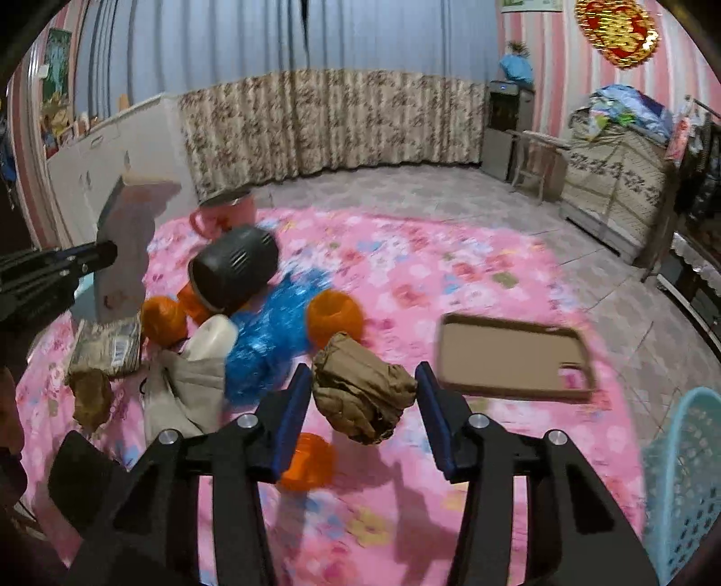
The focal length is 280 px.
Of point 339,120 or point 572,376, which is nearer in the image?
point 572,376

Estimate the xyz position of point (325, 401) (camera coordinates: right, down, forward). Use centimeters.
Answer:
(-1.5, 4.3, 10.8)

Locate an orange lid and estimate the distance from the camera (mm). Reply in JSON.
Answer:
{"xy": [309, 460], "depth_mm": 137}

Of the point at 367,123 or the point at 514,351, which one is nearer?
the point at 514,351

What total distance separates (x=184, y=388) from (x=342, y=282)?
0.183 m

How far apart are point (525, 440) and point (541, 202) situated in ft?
8.100

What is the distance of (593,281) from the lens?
1.055 m

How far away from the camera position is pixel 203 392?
152mm

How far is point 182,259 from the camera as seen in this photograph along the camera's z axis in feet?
1.106

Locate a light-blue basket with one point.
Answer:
[684,477]

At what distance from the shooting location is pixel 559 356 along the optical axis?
0.639 feet

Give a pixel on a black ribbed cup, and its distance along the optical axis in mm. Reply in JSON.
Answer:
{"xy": [234, 266], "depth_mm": 217}

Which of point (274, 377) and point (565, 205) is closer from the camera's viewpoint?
point (274, 377)

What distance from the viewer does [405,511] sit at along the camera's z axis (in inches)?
4.57

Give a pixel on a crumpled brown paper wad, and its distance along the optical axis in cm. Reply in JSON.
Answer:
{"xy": [360, 396], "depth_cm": 10.8}

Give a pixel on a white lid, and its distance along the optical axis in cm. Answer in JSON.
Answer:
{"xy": [212, 333], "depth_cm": 17.9}

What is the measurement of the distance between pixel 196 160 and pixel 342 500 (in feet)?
7.492

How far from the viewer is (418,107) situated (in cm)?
208.4

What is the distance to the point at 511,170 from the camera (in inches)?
85.24

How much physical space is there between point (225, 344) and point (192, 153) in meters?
2.163

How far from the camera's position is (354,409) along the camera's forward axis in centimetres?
10.6

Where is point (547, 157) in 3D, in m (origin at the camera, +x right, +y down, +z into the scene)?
(1.642, -1.225, 1.816)

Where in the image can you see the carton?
[128, 244]
